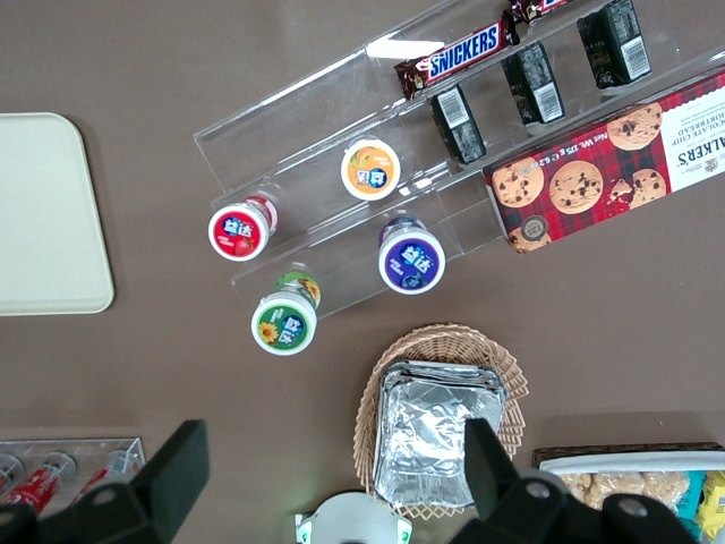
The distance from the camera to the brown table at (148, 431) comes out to 670 mm.
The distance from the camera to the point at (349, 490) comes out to 693 mm.
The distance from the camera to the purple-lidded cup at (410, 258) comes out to 385 mm.
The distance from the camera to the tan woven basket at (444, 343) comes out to 622 mm.
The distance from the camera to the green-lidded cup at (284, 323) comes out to 395 mm.
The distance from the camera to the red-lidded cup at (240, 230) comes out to 414 mm.
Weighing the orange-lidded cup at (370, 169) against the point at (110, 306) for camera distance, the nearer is the orange-lidded cup at (370, 169).
